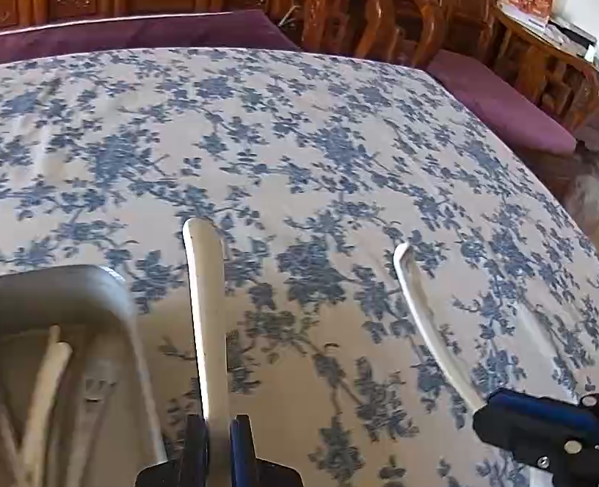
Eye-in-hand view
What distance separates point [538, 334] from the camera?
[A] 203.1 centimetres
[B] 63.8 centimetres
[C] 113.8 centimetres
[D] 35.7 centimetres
D
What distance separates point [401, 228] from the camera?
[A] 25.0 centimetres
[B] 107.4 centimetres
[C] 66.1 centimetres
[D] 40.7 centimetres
D
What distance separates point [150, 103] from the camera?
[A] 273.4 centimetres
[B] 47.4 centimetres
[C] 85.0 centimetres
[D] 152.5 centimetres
B
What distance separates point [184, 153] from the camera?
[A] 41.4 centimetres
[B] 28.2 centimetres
A
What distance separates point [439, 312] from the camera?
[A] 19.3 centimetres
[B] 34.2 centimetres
B
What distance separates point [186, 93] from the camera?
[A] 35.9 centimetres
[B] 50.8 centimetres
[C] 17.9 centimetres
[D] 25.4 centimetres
B
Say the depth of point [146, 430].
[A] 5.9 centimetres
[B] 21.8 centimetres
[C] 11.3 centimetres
B
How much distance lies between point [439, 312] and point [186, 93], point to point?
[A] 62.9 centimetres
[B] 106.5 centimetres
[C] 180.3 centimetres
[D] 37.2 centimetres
D
